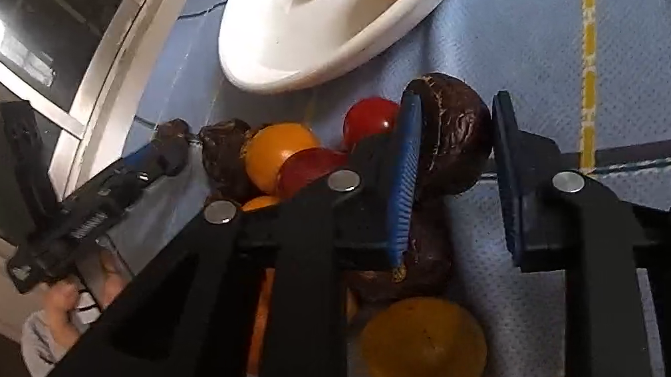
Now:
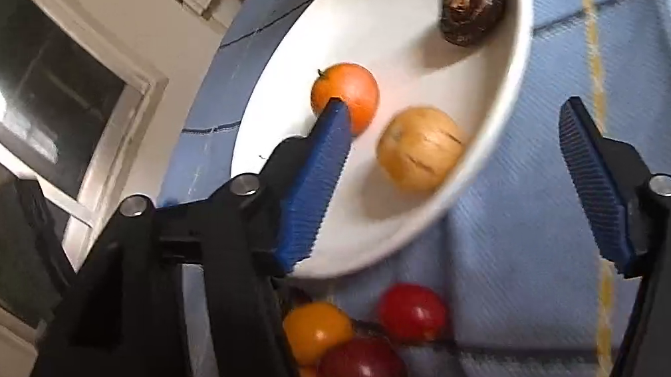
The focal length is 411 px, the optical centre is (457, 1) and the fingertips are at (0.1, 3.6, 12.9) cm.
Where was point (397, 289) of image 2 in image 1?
[365, 102]
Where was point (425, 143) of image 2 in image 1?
out of view
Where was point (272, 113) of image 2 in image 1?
out of view
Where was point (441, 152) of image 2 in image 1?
out of view
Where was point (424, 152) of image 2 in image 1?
out of view
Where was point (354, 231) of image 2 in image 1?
[337, 50]
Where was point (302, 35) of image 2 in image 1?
out of view
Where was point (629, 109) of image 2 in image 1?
out of view
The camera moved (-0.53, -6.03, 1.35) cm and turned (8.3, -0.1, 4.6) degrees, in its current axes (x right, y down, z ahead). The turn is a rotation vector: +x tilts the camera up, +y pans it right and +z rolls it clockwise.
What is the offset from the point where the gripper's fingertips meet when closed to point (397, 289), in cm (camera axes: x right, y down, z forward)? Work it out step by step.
Match in image 1: (365, 102)
Lens distortion: too large to triangulate
Depth: about 14.4 cm
Right of the camera: about -2.6 cm
Down from the camera: about 12.5 cm
Offset = (right, down, depth) - fingertips = (-2.6, 12.5, 14.4) - (0.1, 3.6, 12.9) = (-2.7, 8.9, 1.5) cm
Is that point where the fingertips would close? no
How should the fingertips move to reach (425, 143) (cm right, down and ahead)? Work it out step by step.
Match in image 1: out of view, so can't triangulate
Depth: about 16.4 cm
Right of the camera: about -1.3 cm
Down from the camera: about 5.9 cm
Offset = (right, down, depth) - fingertips = (-1.3, 5.9, 16.4) - (0.1, 3.6, 12.9) = (-1.4, 2.3, 3.5) cm
Is that point where the fingertips would close? no
